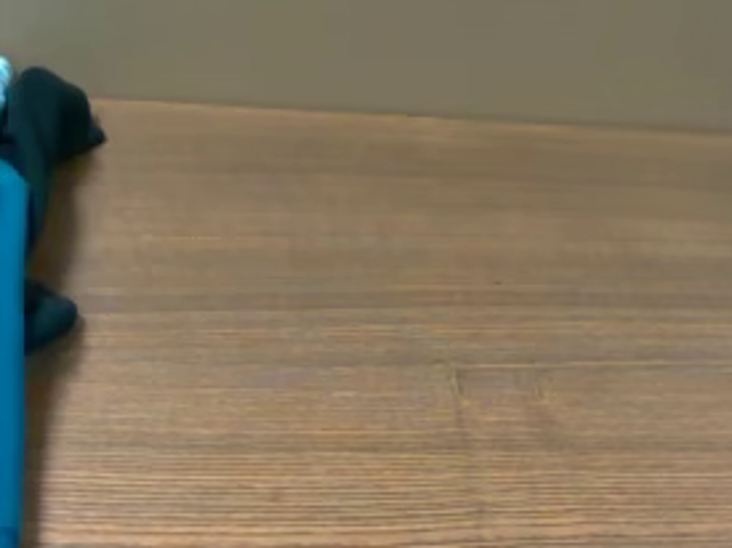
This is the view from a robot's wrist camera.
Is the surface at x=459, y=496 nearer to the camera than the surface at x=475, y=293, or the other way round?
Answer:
The closer one is the surface at x=459, y=496.
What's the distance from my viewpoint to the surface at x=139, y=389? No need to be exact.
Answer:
About 37 cm.
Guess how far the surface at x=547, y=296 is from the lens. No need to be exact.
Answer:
The camera is 45 cm from the surface at x=547, y=296.
